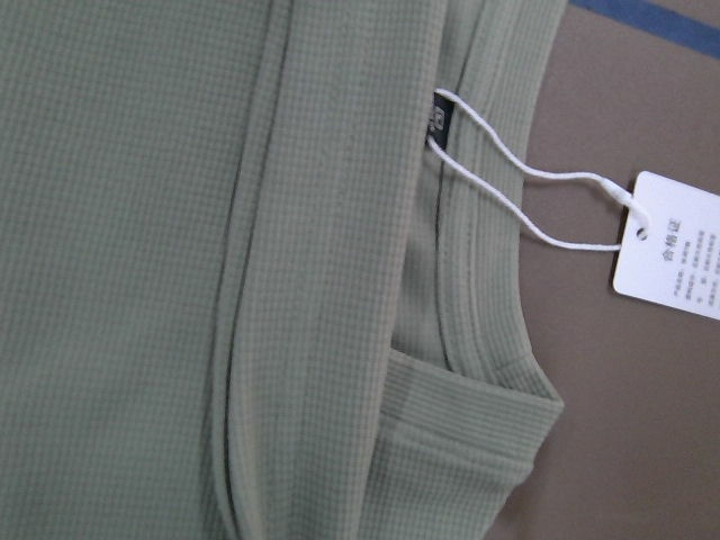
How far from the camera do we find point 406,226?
0.14 m

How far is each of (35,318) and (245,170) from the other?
6.6 centimetres

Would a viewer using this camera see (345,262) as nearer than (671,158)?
Yes

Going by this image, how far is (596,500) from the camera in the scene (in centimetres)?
16.5

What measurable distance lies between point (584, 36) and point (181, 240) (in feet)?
0.46

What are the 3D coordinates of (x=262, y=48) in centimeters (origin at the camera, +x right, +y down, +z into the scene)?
(-2.7, -6.1, 14.3)

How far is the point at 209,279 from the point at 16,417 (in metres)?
0.06

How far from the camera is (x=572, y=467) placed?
16.3 centimetres

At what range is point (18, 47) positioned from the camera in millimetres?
132

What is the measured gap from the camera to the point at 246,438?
5.55 inches

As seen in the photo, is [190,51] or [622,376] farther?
[622,376]

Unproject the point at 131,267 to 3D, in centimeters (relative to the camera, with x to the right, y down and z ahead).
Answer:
(-6.1, 0.0, 13.8)

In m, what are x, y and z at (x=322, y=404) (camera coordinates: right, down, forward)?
(-0.011, 0.037, 0.143)

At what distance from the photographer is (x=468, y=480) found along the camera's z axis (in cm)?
14.8

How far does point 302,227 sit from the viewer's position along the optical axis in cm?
14.2

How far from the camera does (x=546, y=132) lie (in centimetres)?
16.2

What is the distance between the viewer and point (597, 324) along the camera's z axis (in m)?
0.17

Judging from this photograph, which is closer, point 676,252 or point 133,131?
point 133,131

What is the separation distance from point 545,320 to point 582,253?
0.080ft

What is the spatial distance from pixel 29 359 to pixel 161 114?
0.236 feet
